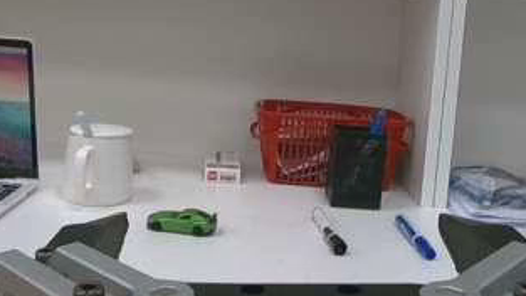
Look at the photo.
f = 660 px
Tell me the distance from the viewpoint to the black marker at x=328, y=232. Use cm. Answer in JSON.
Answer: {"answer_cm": 77.4}
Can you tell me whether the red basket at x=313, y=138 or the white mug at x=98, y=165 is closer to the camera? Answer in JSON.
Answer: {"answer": "white mug"}
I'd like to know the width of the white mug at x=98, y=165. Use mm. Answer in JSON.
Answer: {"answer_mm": 88}
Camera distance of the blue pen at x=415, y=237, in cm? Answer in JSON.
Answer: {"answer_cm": 78.8}
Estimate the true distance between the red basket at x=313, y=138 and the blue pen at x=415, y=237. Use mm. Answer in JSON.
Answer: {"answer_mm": 272}
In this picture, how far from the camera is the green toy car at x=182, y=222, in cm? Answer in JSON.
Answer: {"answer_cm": 76.4}
